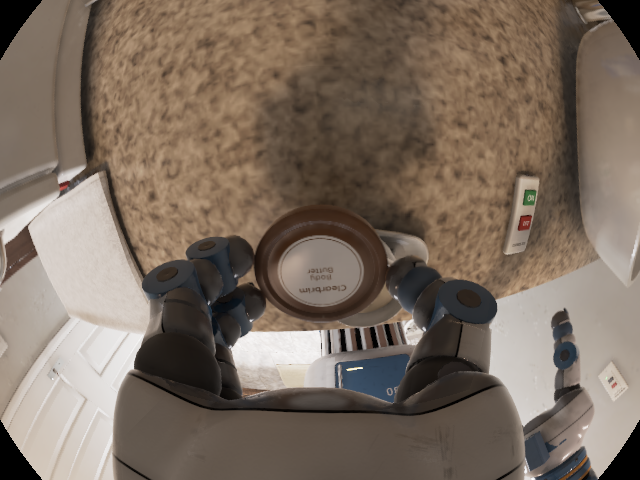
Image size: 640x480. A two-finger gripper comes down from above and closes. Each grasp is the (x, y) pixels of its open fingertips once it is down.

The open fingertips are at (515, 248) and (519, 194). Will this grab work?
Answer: No

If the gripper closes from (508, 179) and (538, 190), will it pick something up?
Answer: Yes

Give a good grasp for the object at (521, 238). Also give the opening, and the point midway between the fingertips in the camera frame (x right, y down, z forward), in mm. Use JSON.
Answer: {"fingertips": [[501, 215], [531, 229]], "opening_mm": 71, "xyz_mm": [230, -20, 184]}

